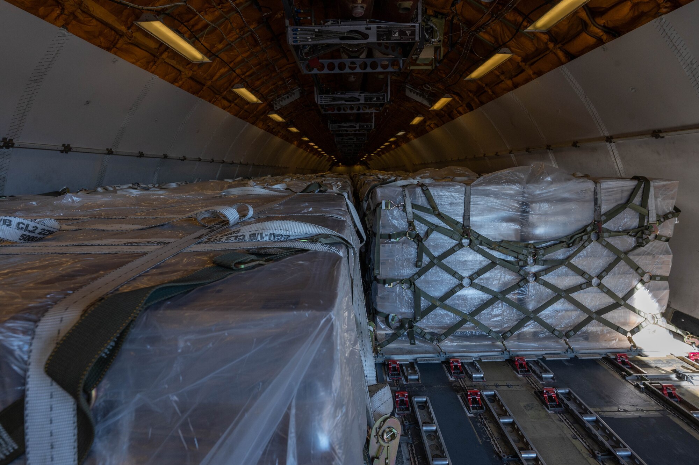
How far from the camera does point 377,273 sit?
144 inches

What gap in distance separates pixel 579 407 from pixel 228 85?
10.1 m

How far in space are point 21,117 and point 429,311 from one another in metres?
6.60

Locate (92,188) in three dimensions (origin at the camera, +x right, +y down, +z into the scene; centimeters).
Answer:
(-565, -97, 708)

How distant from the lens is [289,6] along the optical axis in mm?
4820

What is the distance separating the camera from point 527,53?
22.0ft

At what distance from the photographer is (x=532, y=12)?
18.0ft

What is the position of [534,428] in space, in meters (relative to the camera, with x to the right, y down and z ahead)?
(1.71, 1.81, 2.97)

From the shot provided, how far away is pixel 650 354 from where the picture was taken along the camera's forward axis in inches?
157

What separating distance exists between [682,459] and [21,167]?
357 inches

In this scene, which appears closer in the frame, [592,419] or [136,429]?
[136,429]

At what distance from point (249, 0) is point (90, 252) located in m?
6.10

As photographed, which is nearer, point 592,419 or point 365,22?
point 592,419

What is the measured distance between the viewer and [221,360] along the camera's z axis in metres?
0.79

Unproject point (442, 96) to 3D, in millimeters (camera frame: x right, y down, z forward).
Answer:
(2914, -4269, 10094)

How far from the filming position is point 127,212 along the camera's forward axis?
255 cm

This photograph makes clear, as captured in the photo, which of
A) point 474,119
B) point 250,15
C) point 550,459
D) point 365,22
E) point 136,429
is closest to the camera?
point 136,429

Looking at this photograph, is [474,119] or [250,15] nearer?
[250,15]

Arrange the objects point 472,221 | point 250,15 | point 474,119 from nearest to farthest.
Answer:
point 472,221 → point 250,15 → point 474,119

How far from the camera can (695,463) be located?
2.66 meters

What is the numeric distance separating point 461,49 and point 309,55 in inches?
163

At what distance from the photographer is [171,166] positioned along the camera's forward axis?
9.92 metres

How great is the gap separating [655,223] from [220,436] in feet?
15.5
